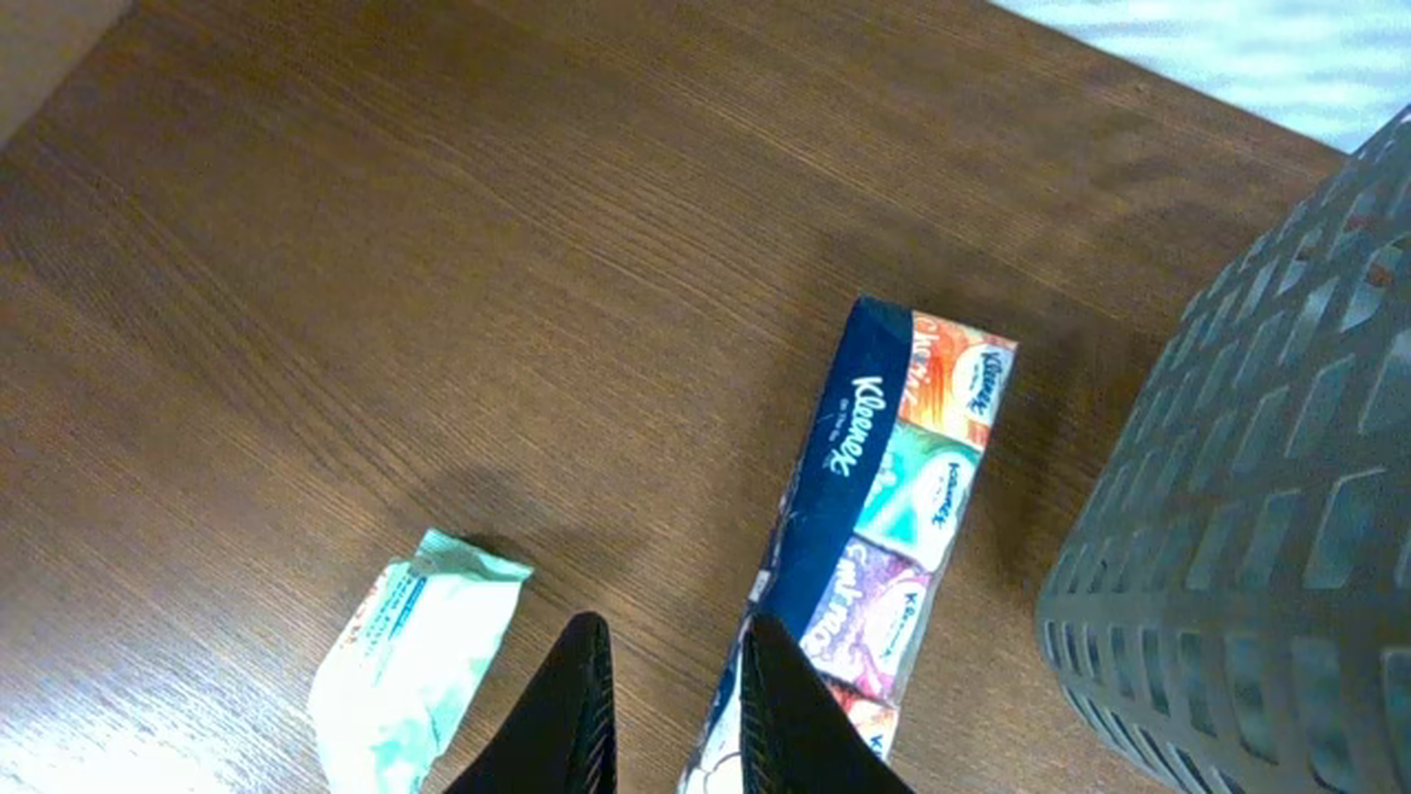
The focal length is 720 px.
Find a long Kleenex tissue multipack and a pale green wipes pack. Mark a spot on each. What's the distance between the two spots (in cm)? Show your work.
Long Kleenex tissue multipack: at (909, 404), depth: about 30.2 cm
Pale green wipes pack: at (404, 669), depth: about 30.0 cm
Offset in the image plane: about 24.0 cm
Depth offset = 30.2 - 30.0 = 0.2 cm
Total distance = sqrt(offset in the image plane^2 + depth offset^2) = sqrt(24.0^2 + 0.2^2) = 24.0 cm
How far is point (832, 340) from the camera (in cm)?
37.1
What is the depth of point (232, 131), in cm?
42.5
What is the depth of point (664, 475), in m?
0.358
